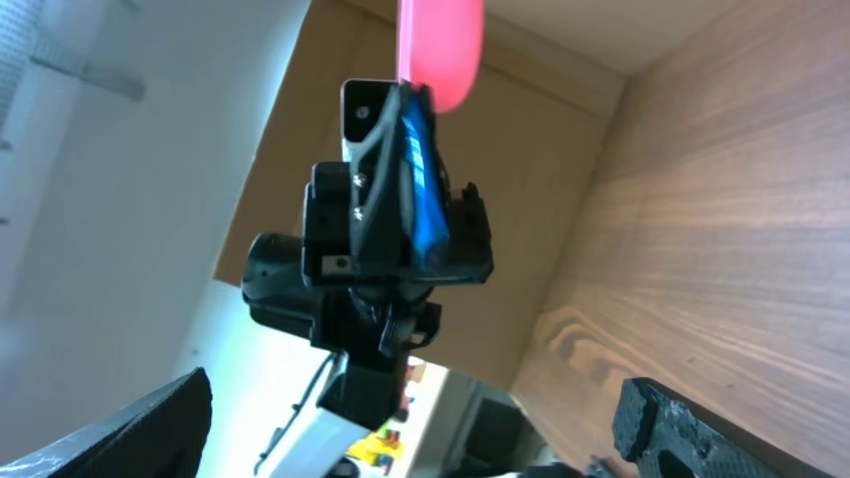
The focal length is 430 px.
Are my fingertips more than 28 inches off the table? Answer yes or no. No.
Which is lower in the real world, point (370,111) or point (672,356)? Point (672,356).
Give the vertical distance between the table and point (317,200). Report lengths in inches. 17.5 inches.
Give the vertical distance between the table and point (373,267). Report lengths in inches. 15.9 inches.
